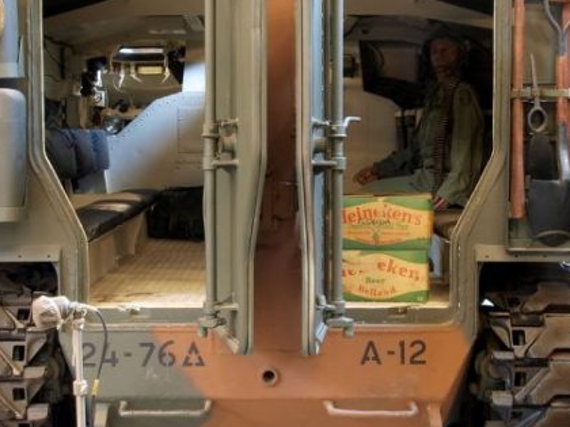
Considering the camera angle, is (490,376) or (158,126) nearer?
(490,376)

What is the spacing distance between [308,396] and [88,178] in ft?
10.8

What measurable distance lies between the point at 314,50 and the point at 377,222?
95 cm

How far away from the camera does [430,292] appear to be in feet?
14.3

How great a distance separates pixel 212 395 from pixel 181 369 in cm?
16

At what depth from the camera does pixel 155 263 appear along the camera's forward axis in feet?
17.2

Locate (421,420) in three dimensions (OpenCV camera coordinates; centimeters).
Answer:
(52, 80, 402)

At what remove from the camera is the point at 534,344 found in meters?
3.82

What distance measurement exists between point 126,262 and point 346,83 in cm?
180

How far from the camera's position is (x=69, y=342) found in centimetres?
388

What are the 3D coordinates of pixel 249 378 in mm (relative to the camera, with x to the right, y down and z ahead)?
(-135, 622, 3923)

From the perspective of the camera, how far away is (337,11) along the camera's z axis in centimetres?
345

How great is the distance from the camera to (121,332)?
12.9 feet

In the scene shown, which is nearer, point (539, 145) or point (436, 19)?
point (539, 145)

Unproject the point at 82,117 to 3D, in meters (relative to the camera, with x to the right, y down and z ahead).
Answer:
(-1.30, -0.62, 6.64)

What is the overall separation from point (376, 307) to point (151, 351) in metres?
0.87

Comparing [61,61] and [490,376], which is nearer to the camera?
[490,376]

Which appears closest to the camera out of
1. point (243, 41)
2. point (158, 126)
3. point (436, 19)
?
point (243, 41)

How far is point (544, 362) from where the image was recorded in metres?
3.83

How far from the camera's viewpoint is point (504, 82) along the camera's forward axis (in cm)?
385

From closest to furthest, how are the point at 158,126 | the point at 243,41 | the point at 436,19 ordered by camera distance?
the point at 243,41, the point at 436,19, the point at 158,126

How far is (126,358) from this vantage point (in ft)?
13.0

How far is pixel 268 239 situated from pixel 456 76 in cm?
223
